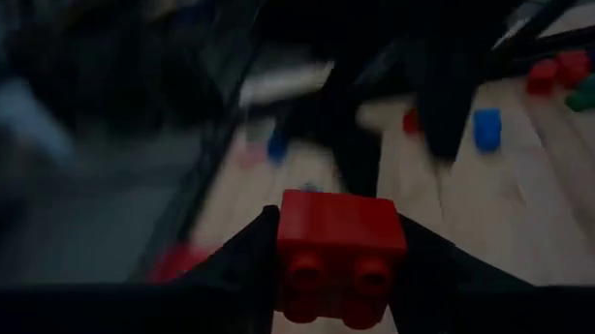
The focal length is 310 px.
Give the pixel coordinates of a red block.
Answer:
(340, 253)

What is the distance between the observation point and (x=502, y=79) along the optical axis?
52.6cm

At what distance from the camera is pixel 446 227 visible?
0.38 m

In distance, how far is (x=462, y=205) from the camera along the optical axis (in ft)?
1.29

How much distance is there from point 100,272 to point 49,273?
0.44 metres

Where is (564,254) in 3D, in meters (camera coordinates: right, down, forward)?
(0.279, 0.091, 0.319)

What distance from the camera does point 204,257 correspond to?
0.42m

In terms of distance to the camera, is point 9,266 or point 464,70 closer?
point 464,70

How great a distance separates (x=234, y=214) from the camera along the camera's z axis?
20.64 inches

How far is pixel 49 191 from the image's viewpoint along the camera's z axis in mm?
2700

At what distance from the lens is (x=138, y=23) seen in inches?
118.39

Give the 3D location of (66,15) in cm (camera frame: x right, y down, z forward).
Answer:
(-211.1, -138.9, 287.5)

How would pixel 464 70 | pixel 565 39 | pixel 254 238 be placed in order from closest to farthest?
pixel 254 238 → pixel 464 70 → pixel 565 39

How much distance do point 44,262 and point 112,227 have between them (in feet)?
1.64

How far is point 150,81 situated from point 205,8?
1.26 meters

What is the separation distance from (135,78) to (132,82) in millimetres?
58

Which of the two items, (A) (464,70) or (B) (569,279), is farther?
(B) (569,279)

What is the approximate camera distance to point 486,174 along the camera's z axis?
0.41 meters
